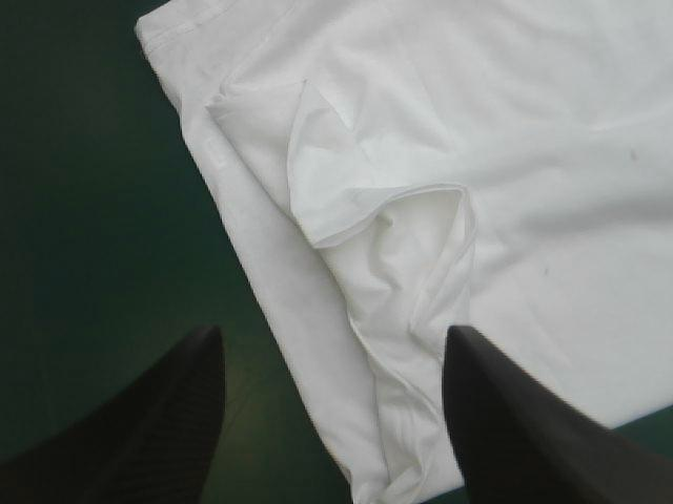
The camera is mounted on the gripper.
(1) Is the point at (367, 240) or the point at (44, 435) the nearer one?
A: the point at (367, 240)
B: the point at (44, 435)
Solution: A: the point at (367, 240)
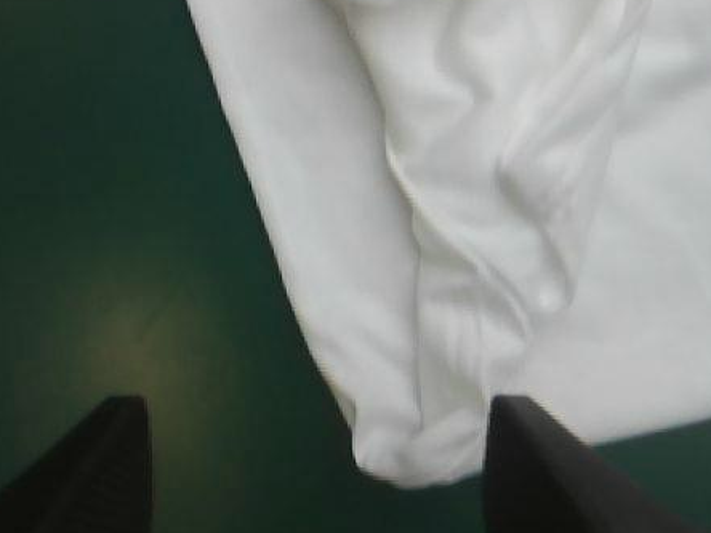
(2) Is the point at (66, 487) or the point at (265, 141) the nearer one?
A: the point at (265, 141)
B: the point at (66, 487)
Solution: B: the point at (66, 487)
